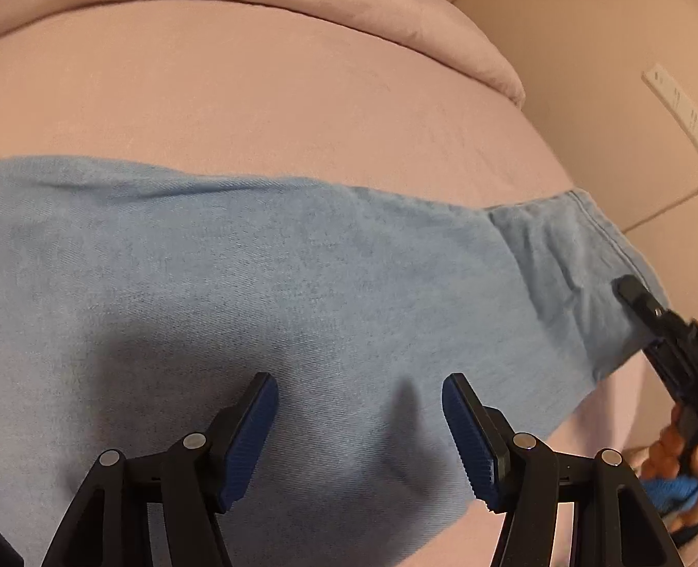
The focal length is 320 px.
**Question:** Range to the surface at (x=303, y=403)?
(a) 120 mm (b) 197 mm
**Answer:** a

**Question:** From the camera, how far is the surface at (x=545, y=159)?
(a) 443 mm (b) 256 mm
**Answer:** a

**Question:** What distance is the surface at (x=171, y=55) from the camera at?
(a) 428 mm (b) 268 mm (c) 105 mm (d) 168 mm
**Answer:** d

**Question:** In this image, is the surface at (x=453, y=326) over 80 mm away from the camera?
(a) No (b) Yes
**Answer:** b

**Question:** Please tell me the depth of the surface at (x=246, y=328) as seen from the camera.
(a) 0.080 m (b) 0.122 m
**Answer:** b

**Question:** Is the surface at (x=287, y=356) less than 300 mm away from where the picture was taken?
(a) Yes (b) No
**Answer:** a

